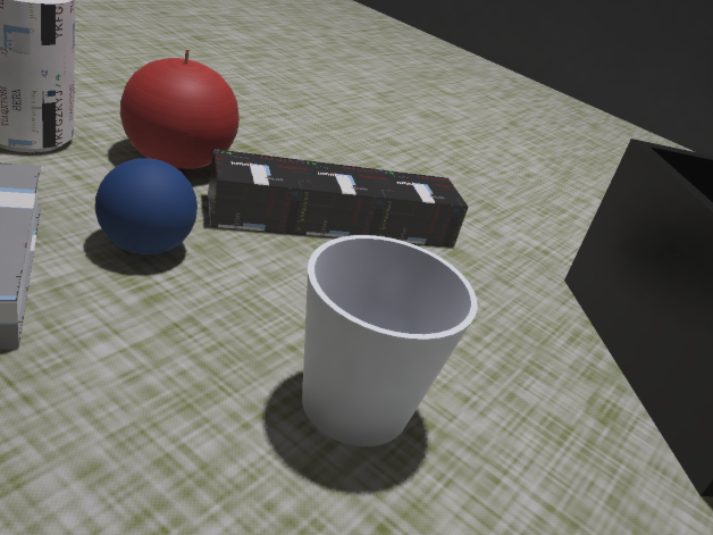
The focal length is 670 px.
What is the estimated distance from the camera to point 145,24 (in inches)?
31.09

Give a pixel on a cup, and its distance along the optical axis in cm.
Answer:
(368,360), 28.4 cm

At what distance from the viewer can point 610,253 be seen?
45.4 cm

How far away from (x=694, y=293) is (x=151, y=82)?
0.374m

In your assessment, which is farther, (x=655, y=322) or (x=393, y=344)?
(x=655, y=322)

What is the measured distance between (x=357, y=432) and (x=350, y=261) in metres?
0.083

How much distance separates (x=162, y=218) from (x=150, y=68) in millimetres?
148

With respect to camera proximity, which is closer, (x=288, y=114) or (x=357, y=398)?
(x=357, y=398)

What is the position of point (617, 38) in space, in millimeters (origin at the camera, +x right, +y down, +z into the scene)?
(372, -327, 932)

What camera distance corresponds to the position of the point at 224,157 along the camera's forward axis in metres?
0.466

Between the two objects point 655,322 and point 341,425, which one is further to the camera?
point 655,322

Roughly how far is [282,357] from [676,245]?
0.240 metres

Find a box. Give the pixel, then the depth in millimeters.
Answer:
(332, 200), 465 millimeters

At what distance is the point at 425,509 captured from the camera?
0.987 feet

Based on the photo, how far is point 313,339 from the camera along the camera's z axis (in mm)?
301

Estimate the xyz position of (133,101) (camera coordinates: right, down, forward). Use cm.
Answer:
(-15.3, -11.4, 47.1)

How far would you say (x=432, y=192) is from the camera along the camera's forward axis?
0.498 m

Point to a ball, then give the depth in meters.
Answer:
[145,206], 0.379 meters

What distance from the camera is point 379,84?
815 mm

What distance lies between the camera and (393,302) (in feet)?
1.145
